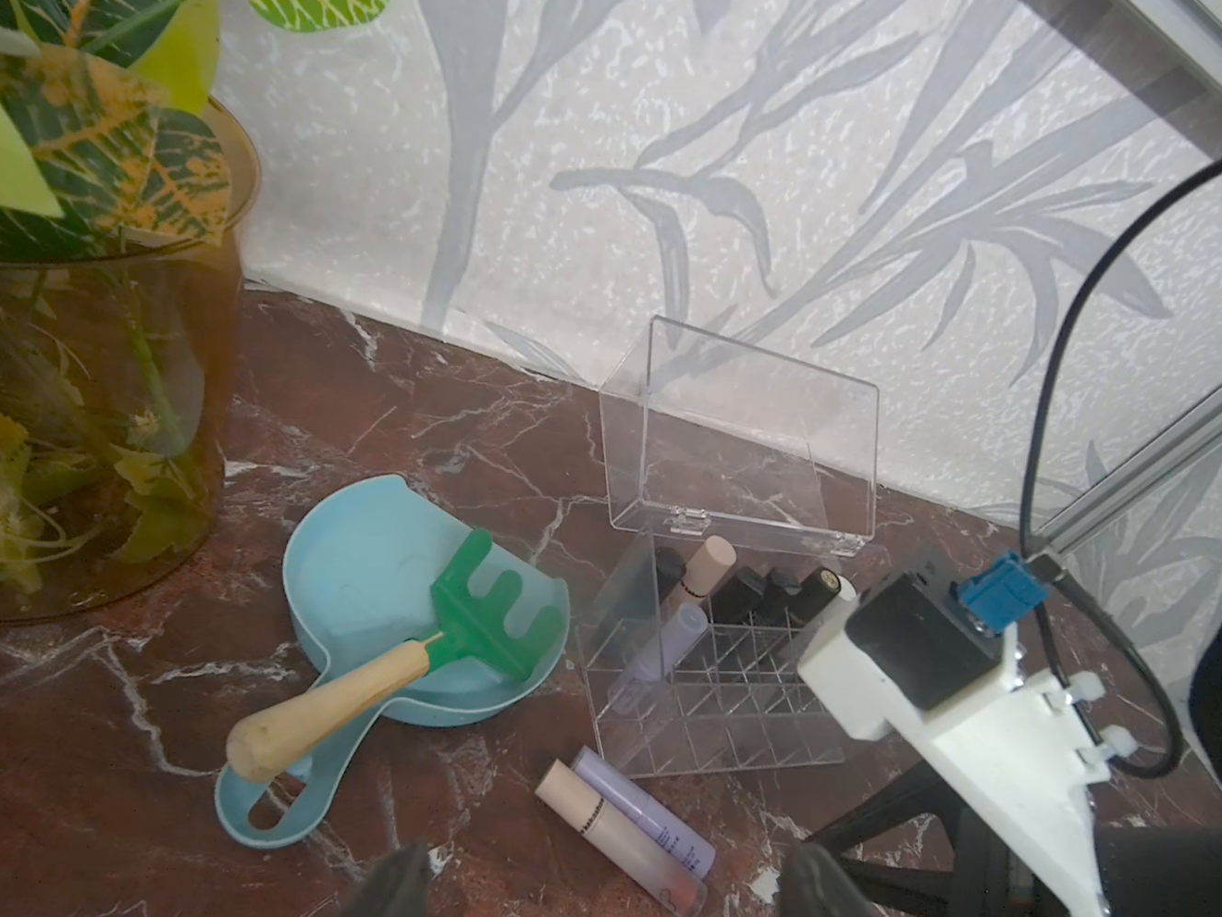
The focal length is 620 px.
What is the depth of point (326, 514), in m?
0.334
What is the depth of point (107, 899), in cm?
21.7
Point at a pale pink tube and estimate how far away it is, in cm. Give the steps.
Pixel: (577, 802)
Endpoints: (546, 775), (700, 910)
Apparent size = √((700 - 546)² + (910 - 775)²) = 205 px
Real size ≈ 9.4 cm
Distance = focal length × real size / apparent size = 620 × 9.4 / 205 = 28.4 cm
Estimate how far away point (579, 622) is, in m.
0.381
